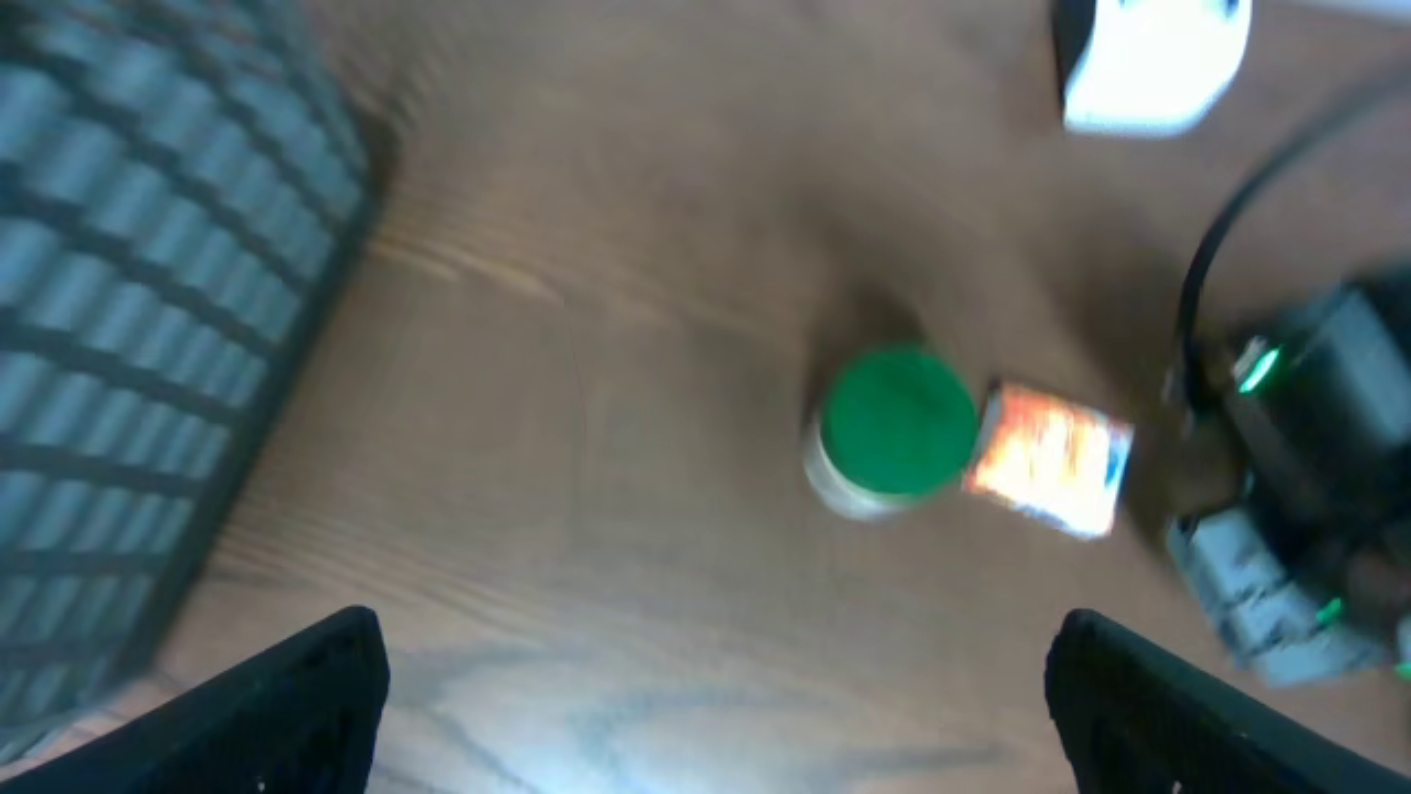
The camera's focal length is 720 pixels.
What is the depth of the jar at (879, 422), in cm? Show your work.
Physical span ≈ 6.5 cm
Edges: (846, 366), (924, 497)
Span in the image = √((924 − 846)² + (497 − 366)²) = 152 px
Depth = focal length × physical span / span in the image = 720 × 6.5 / 152 = 30.8 cm
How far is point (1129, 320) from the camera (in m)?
0.420
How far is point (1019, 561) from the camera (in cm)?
38.0
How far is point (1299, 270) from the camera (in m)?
0.433
